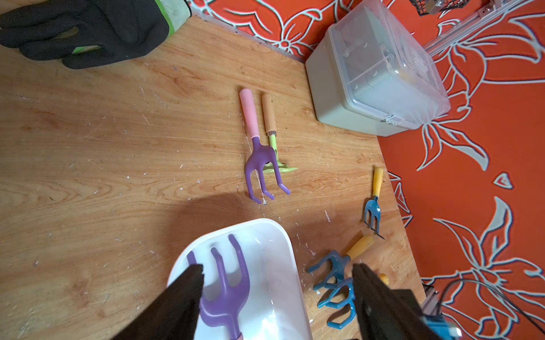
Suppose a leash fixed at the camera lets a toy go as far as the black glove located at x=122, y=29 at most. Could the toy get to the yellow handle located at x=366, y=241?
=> no
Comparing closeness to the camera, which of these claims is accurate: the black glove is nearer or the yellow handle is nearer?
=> the black glove is nearer
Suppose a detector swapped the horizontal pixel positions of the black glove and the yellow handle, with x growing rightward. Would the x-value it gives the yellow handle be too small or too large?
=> too small
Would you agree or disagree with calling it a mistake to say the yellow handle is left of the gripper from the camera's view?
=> agree
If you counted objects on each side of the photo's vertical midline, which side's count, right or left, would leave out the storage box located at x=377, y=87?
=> left
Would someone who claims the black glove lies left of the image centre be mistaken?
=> no
